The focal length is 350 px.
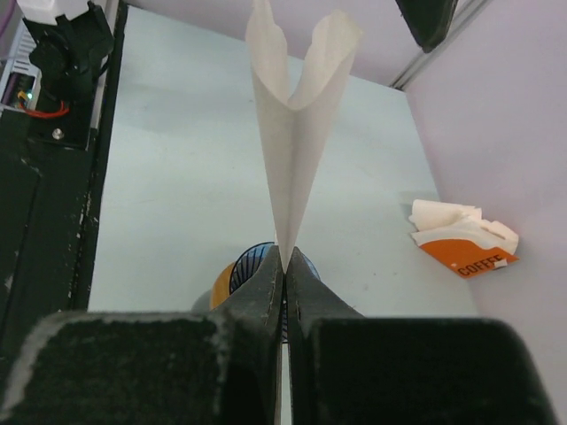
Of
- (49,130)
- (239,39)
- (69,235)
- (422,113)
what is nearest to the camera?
(69,235)

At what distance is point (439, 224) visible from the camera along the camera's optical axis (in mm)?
689

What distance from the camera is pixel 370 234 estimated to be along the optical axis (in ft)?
2.216

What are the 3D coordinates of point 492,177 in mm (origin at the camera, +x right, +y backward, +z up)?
(431, -723, 78)

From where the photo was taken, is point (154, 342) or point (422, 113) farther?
point (422, 113)

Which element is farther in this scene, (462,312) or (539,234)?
(462,312)

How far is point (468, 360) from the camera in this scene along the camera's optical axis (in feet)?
0.103

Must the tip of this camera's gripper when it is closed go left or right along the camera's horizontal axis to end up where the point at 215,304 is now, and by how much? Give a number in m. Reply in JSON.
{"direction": "left", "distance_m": 0.068}

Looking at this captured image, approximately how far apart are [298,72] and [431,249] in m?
0.492

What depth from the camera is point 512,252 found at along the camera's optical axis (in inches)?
25.42

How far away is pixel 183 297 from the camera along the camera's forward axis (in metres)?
0.475

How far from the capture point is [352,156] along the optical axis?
2.467ft

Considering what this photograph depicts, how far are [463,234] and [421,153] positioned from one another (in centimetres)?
29.0

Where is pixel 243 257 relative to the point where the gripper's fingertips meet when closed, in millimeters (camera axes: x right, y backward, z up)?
(-40, -173, -23)

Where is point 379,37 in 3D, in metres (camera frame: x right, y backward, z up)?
(0.231, -0.863, 0.444)

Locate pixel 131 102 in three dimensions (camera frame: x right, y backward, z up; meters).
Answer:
(-0.260, -0.574, 0.187)

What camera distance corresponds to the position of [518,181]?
2.207ft

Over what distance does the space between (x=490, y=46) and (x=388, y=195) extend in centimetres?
40.3

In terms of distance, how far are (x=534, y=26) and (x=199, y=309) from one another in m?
0.816

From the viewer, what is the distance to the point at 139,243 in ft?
1.579

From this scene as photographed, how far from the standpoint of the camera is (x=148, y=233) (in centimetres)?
49.2

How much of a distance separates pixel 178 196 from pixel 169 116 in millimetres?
155

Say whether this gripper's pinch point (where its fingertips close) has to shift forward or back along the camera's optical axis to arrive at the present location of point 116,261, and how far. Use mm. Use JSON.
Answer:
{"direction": "forward", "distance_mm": 309}

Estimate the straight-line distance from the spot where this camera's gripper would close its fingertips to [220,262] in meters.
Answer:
0.386

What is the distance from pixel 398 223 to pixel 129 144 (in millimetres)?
527

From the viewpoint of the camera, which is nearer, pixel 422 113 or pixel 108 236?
pixel 108 236

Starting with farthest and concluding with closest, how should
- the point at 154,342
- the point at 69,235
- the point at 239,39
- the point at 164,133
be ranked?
the point at 239,39 → the point at 164,133 → the point at 69,235 → the point at 154,342
